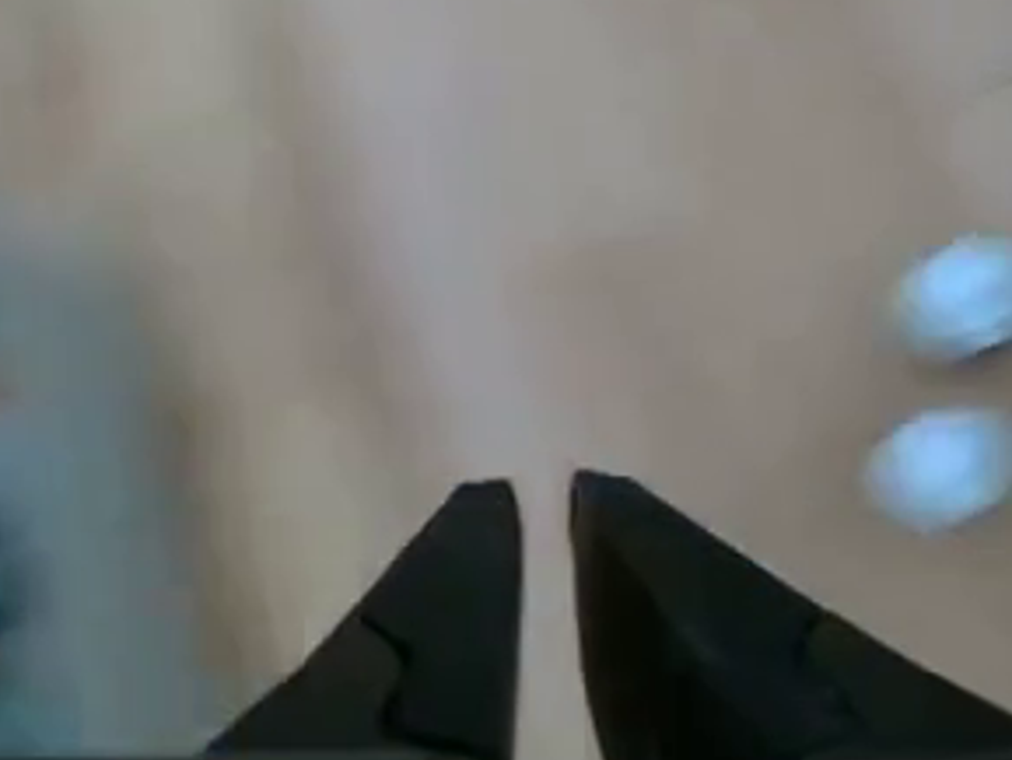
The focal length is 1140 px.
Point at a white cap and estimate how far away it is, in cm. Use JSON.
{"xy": [950, 457], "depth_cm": 21.1}
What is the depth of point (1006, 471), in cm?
20.9
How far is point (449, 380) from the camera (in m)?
0.256
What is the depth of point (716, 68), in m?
0.248
